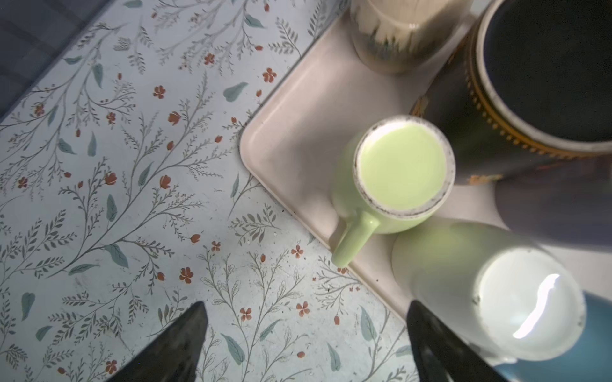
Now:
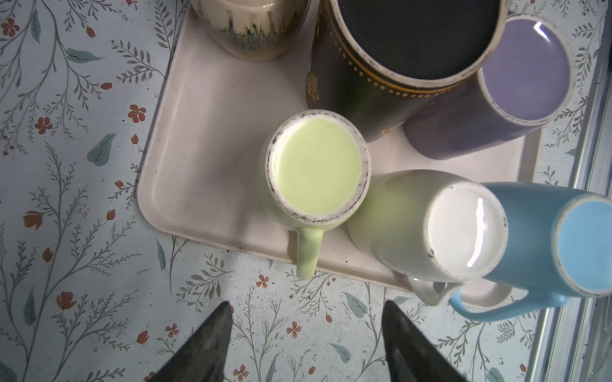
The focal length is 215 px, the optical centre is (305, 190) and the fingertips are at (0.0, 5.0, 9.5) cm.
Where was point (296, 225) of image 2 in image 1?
[359, 206]
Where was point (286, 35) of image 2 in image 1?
[416, 57]
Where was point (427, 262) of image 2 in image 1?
[468, 308]
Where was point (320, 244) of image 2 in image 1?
[369, 235]
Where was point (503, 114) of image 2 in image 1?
out of view
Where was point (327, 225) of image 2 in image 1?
[387, 218]
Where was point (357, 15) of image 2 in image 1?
[499, 53]
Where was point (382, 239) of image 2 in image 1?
[427, 273]
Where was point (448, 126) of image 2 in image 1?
[549, 206]
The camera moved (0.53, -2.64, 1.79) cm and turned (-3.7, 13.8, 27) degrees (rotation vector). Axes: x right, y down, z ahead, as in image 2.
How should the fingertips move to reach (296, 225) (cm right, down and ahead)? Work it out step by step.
In image 1: (359, 206)
Lens distortion: small
Corrected for the turn = (359, 206) rotated by (3.7, -13.8, -27) degrees = (306, 179)
Disparity in y = 179 - 225 = -46 px
Pixels from centre = 179 - 190 = -11 px
Depth = (focal length * move down - pixels from centre * move ahead) / disparity = (215 * (-2.64) - (-11) * 1.79) / (-46) = (-567.6 - (-19.69)) / (-46) = -547.91 / (-46) = 11.9 cm
Right of the camera = (x - centre x) * depth / focal length = (296 - 305) * 11.9 / 215 = -0.5 cm
Down from the camera = (y - centre y) * depth / focal length = (225 - 190) * 11.9 / 215 = 1.9 cm
Offset = (right, down, depth) - fingertips = (-0.5, 1.9, 11.9) - (0.0, 5.0, 9.5) = (-0.5, -3.1, 2.4) cm
Is that point where the fingertips would close? no
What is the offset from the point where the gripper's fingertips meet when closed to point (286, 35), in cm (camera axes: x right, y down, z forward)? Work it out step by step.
In image 1: (416, 57)
Lens distortion: small
Corrected for the turn = (416, 57) rotated by (3.7, -13.8, -27) degrees = (290, 21)
Disparity in y = 21 - 35 = -14 px
Pixels from centre = 21 - 190 = -169 px
Depth = (focal length * move down - pixels from centre * move ahead) / disparity = (215 * (-2.64) - (-169) * 1.79) / (-14) = (-567.6 - (-302.51)) / (-14) = -265.09 / (-14) = 18.9 cm
Right of the camera ~ -1.7 cm
Down from the camera ~ -12.8 cm
Offset = (right, down, depth) - fingertips = (-1.7, -12.8, 18.9) - (0.0, 5.0, 9.5) = (-1.7, -17.8, 9.4) cm
Is that point where the fingertips would close? no
